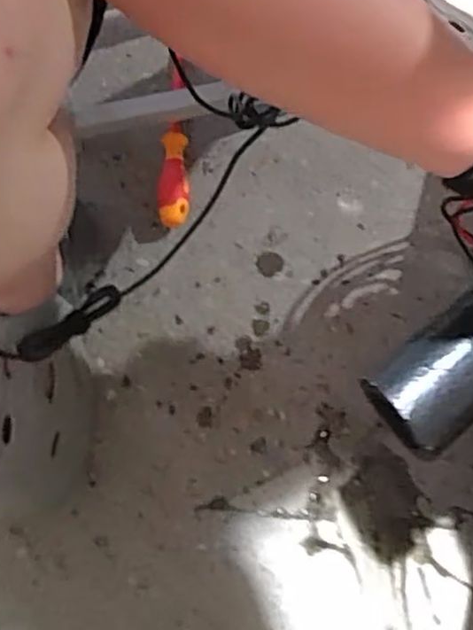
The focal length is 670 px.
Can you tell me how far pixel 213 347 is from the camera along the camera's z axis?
0.69 m

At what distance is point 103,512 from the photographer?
656 millimetres

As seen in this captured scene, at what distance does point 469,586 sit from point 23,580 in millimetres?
384

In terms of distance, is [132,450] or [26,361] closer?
[26,361]

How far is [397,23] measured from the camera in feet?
0.98

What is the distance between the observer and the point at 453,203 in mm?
651

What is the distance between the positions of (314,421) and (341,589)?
14.0cm

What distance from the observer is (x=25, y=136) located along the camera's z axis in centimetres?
28.8

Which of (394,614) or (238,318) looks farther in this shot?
(238,318)

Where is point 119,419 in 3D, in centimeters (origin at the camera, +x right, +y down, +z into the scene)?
(-10.8, 9.2, 67.5)

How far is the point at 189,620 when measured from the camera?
63.3 cm

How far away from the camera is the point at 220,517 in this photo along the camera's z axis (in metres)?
0.65

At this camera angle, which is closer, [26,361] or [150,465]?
[26,361]

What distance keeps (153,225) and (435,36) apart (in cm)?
48.1

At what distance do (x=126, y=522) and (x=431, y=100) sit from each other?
0.48m

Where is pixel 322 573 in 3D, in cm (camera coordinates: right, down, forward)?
(7.8, 21.8, 63.8)

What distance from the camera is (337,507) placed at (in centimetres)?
65.0

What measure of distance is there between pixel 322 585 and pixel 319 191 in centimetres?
37.9

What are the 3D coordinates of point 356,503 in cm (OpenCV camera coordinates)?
(11.1, 16.6, 65.1)

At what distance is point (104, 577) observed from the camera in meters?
0.64

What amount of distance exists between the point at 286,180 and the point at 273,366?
0.21 m
